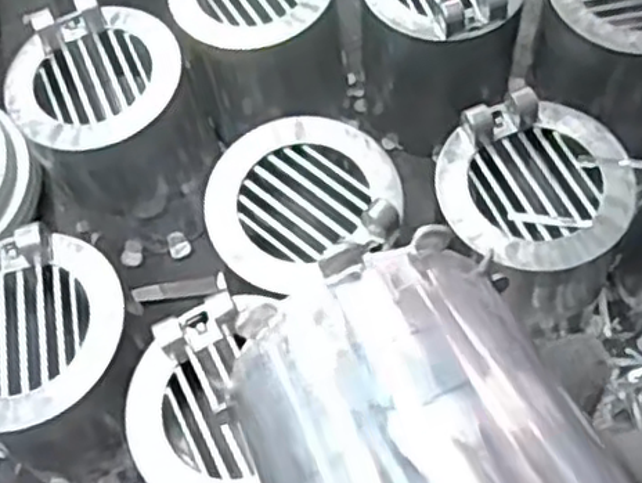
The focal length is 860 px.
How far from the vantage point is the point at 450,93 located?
48.9cm

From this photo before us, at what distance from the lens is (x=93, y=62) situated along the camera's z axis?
0.436 m

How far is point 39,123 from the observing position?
41.8 cm

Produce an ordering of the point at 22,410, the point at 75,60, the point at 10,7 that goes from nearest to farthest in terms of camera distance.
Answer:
1. the point at 22,410
2. the point at 75,60
3. the point at 10,7

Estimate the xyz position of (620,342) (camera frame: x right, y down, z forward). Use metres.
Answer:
(0.161, 0.054, 0.460)

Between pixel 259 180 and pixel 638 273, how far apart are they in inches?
8.27

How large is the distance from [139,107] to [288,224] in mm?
103

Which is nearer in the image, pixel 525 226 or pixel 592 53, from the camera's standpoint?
pixel 525 226

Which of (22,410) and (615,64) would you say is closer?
(22,410)

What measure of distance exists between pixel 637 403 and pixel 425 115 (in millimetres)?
194

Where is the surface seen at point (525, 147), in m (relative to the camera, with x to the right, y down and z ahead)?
(0.095, -0.044, 0.393)

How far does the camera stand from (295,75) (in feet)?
1.531

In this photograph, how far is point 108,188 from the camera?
0.447 m

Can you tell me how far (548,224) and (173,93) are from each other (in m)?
0.191

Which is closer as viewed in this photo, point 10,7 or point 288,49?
point 288,49

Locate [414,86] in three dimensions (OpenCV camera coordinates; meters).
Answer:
(0.053, -0.088, 0.481)

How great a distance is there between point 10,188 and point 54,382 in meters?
0.162

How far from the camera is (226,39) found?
0.439m

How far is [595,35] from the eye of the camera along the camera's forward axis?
0.411m

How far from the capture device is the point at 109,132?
1.366ft

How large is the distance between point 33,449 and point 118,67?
186mm

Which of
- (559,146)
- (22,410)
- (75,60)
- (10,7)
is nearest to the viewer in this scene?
(22,410)

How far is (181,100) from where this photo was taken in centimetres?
43.3
